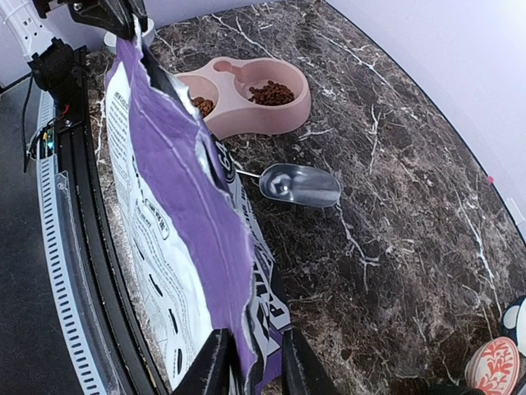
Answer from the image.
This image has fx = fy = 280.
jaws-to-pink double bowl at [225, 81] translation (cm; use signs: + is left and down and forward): 5.3, -7.1, 43.6
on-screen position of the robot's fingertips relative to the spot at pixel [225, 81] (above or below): below
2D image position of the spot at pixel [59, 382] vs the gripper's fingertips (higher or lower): lower
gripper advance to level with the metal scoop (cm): 29.0
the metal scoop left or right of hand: right
